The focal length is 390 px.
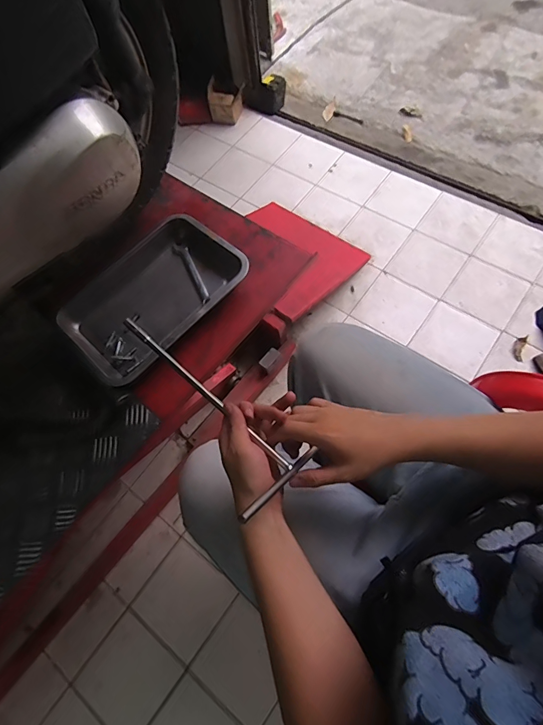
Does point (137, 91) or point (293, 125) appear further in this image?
point (293, 125)

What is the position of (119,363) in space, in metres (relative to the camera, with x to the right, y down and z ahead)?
(-0.256, 0.001, 0.654)

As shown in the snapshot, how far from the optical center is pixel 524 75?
1.80 meters

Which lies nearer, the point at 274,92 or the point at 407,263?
the point at 407,263

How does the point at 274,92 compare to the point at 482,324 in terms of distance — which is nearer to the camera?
the point at 482,324

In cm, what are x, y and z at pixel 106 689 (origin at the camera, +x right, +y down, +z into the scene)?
(-39.2, 77.6, 90.7)

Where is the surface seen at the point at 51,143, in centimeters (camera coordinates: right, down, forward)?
(-22.7, -22.5, 40.3)

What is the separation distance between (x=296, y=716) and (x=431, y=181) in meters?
1.60

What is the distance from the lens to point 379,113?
1.75 metres

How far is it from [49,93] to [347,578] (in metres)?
0.64

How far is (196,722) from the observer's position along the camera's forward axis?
2.863ft

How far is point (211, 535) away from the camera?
57.3 centimetres

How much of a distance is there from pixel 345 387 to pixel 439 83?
1.85 m

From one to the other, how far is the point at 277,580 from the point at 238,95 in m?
1.84

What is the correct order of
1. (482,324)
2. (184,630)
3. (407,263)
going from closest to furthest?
(184,630) < (482,324) < (407,263)

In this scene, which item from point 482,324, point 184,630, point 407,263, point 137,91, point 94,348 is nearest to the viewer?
point 137,91

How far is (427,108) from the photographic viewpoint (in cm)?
173.1

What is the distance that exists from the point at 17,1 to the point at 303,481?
0.54m

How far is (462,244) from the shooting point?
4.366ft

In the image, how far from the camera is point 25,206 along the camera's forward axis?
1.345 ft

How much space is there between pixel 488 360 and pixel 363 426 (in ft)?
2.96

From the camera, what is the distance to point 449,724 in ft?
0.74

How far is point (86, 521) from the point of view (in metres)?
1.02
